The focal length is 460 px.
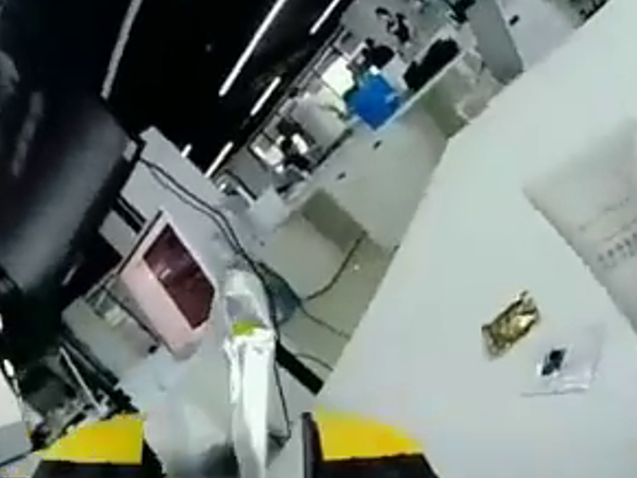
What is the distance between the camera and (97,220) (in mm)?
690

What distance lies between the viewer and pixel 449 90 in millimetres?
2760

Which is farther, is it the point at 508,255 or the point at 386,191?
the point at 386,191

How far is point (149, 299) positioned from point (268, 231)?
2949 millimetres

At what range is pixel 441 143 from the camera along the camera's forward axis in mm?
2886

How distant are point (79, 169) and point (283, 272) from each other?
3391mm

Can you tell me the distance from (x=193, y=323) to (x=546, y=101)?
789mm

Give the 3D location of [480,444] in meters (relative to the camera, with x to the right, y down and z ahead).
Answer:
(0.141, 0.169, 0.344)

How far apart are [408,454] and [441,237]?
0.714 metres

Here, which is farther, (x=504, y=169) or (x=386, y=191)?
(x=386, y=191)

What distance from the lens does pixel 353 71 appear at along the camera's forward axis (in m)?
5.673

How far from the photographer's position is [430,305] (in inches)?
24.62

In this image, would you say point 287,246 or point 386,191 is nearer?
point 386,191

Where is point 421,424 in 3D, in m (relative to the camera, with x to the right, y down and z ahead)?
(0.109, 0.185, 0.433)

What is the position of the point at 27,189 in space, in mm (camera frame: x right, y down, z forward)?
(-522, -86, 714)

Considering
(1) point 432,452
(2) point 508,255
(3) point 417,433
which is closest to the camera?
(1) point 432,452

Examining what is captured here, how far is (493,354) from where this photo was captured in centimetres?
42.9

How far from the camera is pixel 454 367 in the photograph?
0.467m

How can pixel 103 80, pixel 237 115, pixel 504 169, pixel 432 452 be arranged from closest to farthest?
pixel 432 452
pixel 504 169
pixel 103 80
pixel 237 115

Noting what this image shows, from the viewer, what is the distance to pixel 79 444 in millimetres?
82

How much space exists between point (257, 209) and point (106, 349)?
237.1 centimetres

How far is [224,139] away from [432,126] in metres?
3.422

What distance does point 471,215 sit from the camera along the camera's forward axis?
0.732 meters
